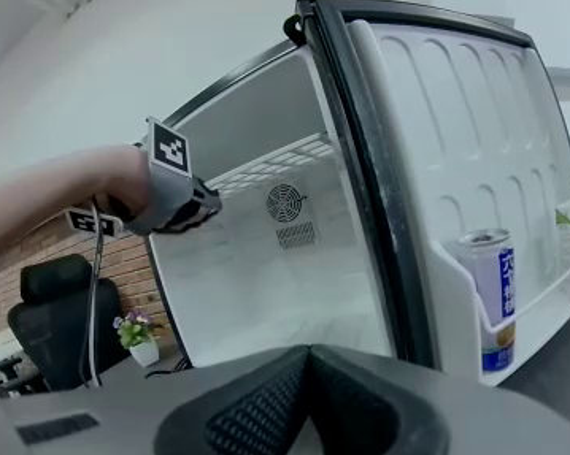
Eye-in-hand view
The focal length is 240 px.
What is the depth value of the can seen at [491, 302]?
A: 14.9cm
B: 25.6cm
A

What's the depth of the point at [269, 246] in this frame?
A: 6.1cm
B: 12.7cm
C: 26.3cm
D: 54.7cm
D

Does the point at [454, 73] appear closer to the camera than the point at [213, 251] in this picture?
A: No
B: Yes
B

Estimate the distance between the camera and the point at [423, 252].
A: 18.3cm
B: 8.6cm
A

